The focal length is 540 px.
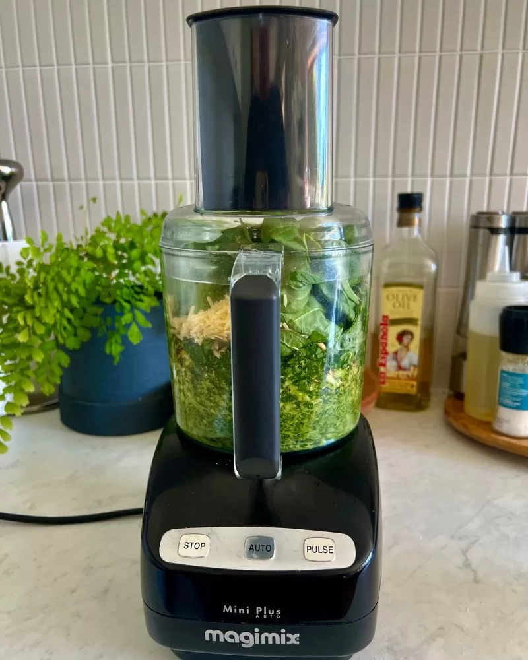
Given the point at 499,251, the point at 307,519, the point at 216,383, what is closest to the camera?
the point at 307,519

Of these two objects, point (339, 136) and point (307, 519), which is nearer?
point (307, 519)

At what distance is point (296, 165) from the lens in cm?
43

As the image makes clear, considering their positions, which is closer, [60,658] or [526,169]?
[60,658]

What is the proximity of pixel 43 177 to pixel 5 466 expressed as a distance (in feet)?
1.61

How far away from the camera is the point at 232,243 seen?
440mm

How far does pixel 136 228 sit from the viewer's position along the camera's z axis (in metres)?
0.66

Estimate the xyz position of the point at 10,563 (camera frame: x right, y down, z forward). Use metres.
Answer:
(-0.23, 0.22, 0.50)

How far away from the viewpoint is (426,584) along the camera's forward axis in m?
0.47

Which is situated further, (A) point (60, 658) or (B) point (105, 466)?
(B) point (105, 466)

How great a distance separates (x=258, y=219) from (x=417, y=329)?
0.42 m

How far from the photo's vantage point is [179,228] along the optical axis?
48 centimetres

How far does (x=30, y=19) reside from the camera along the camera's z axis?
2.78 feet

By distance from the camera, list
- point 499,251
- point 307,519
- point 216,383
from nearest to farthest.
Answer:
point 307,519, point 216,383, point 499,251

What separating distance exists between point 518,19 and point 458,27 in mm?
80

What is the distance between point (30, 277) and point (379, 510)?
1.50 feet

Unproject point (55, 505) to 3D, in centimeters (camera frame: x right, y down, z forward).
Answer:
(-23, 19, 59)

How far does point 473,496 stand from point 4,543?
0.49 m

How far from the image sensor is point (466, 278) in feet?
2.70

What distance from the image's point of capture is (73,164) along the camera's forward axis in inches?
35.4

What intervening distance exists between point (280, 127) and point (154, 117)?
0.52m

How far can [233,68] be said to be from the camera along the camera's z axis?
1.34 ft

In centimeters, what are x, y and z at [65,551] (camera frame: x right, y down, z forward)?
(-19, 21, 52)
